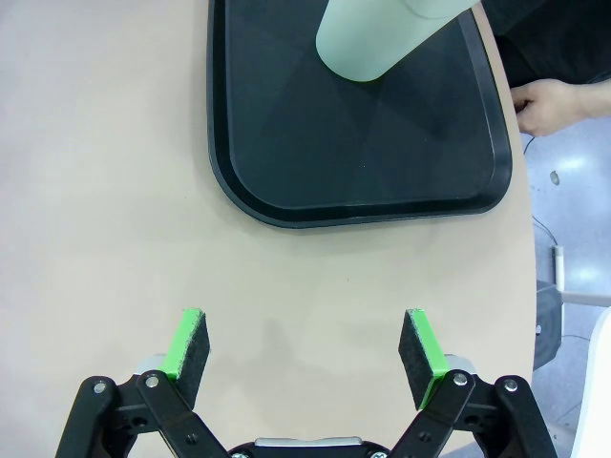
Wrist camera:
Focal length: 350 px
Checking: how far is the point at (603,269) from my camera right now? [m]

1.542 m

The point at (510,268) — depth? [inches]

11.9 in

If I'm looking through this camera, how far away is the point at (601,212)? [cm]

156.1 cm

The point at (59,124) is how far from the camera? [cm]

21.3 cm

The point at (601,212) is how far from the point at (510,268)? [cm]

205.4 cm

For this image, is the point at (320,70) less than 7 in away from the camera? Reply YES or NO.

NO

